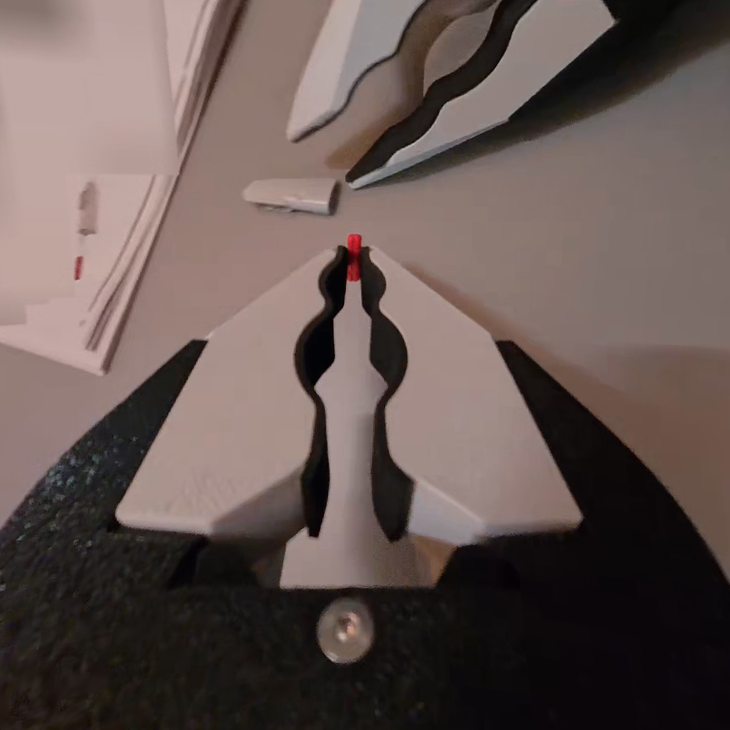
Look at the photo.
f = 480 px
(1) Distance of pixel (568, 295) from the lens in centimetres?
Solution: From where the picture was taken, pixel (568, 295) is about 17.2 cm away.
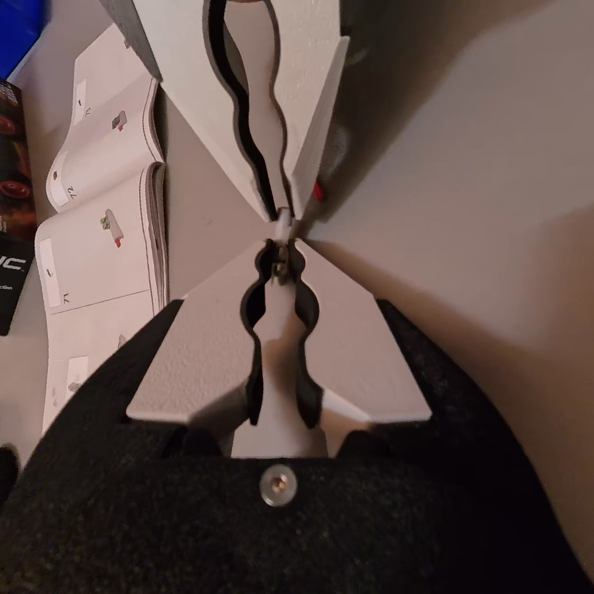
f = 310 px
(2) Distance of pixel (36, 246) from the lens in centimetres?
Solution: From where the picture was taken, pixel (36, 246) is about 23.1 cm away.
